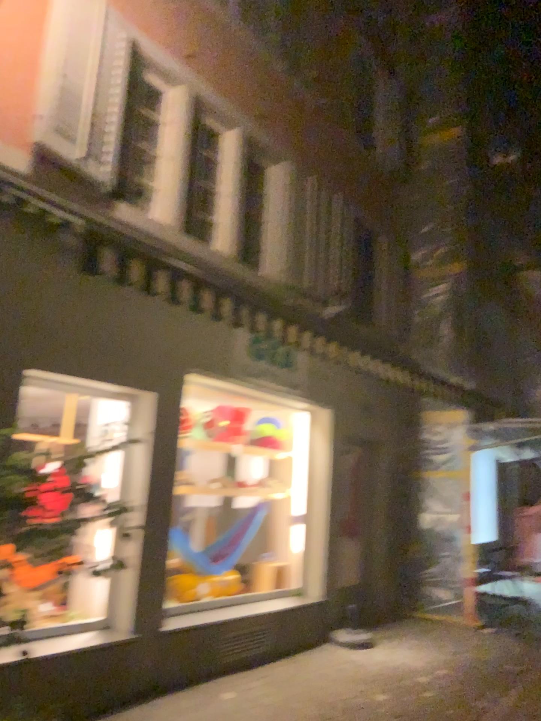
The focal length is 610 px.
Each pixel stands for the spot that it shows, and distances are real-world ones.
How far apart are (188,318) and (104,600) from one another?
83.6 inches

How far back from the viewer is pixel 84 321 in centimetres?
425

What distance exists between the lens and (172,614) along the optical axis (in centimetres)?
447

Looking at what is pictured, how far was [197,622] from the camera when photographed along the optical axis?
457 centimetres

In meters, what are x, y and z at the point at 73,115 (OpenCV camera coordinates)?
(-1.34, -1.62, 4.14)

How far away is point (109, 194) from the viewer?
14.3 feet

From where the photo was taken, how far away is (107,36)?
4.10 m

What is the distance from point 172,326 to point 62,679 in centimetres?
248

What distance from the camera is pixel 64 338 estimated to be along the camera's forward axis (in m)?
4.17

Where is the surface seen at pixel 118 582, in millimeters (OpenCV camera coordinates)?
(-1053, 1606, 4223)

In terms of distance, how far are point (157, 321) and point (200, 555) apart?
6.13ft

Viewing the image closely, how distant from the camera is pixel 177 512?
4.64 m

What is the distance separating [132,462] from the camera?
4527mm

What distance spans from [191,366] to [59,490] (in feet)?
7.38

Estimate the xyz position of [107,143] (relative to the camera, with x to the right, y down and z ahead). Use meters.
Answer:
(-1.13, -1.45, 4.20)

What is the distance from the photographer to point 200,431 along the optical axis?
484 cm

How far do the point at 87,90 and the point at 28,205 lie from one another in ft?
2.98
